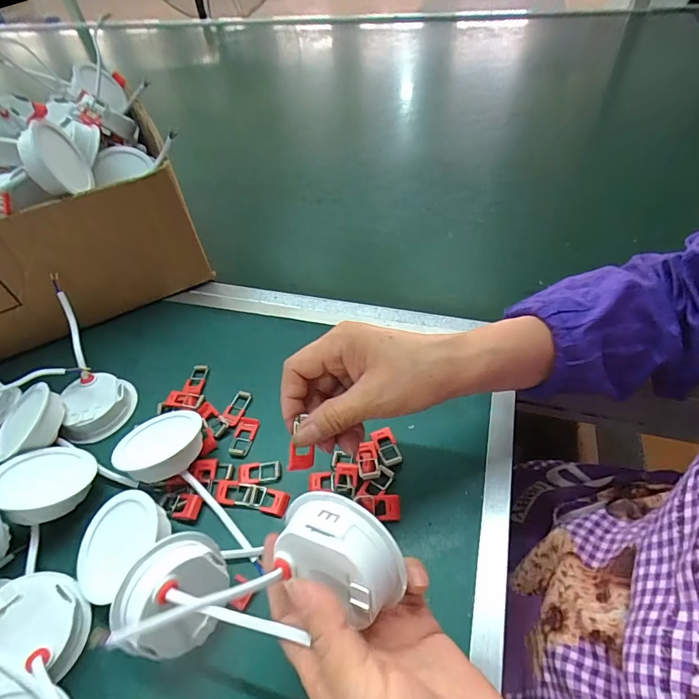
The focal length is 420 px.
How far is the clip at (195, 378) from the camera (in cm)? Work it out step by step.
Endpoints: (201, 364), (191, 394)
Physical span: about 3.2 cm
Span in the image = sqrt((201 - 191)^2 + (394 - 364)^2) = 32 px
Distance = focal length * physical span / span in the image = 420 * 3.2 / 32 = 42.0 cm
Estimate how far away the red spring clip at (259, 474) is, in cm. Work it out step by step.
Endpoints: (238, 475), (281, 472)
Physical span: about 3.7 cm
Span in the image = sqrt((281 - 238)^2 + (475 - 472)^2) = 43 px
Distance = focal length * physical span / span in the image = 420 * 3.7 / 43 = 36.1 cm
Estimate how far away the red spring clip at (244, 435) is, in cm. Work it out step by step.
Endpoints: (251, 417), (236, 458)
Physical span: about 3.8 cm
Span in the image = sqrt((251 - 236)^2 + (458 - 417)^2) = 44 px
Distance = focal length * physical span / span in the image = 420 * 3.8 / 44 = 36.3 cm
